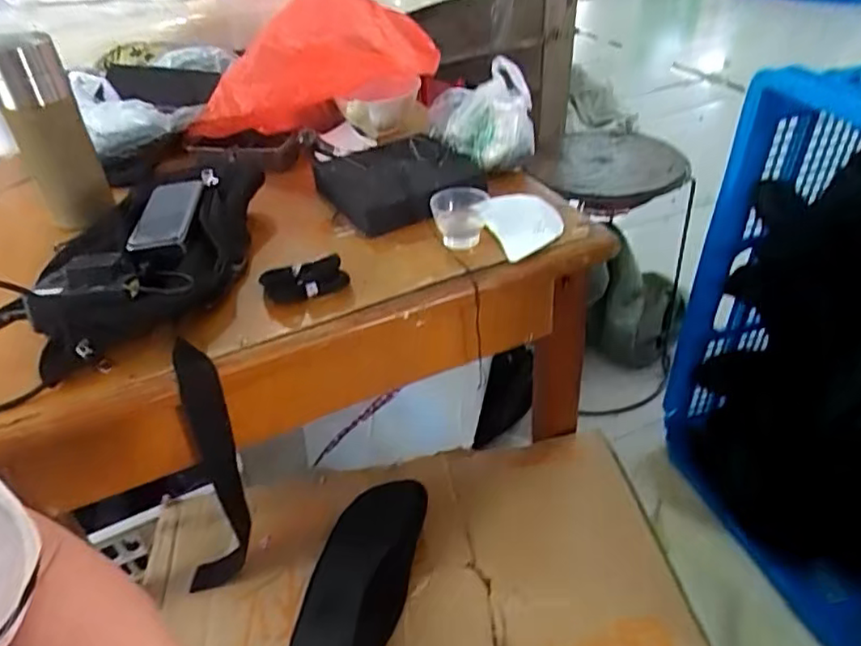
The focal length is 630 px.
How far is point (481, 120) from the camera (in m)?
0.68
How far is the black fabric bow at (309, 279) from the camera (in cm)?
56.9
